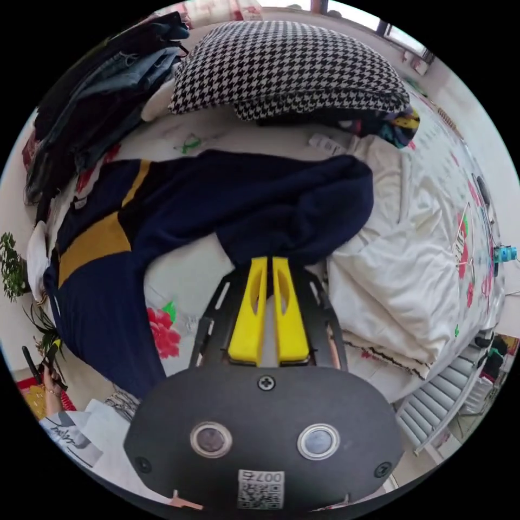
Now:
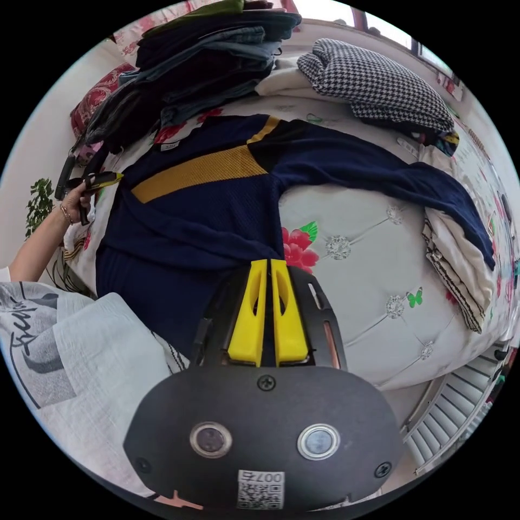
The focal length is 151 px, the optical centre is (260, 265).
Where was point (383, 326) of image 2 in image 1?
hidden
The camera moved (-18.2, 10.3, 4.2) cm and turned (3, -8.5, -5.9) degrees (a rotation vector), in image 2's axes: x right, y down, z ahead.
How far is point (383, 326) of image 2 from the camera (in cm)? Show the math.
Match in image 1: hidden, so can't triangulate
Estimated depth ≈ 16.7 cm
